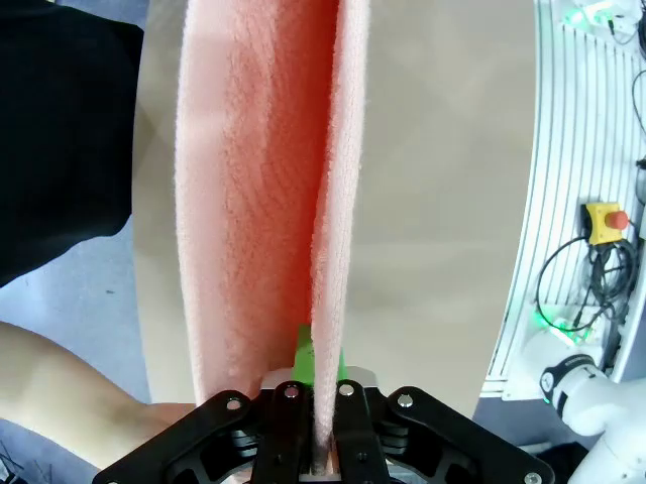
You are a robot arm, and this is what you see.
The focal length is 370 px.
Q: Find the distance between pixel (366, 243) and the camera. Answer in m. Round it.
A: Estimated at 0.52 metres.
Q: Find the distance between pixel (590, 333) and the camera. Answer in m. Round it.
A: Estimated at 0.62 metres.
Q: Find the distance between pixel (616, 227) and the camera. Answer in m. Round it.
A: Estimated at 0.53 metres.
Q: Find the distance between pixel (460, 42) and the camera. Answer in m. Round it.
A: Estimated at 0.44 metres.
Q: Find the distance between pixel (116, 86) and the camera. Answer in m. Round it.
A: Estimated at 0.46 metres.
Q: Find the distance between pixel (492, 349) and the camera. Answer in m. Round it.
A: Estimated at 0.55 metres.
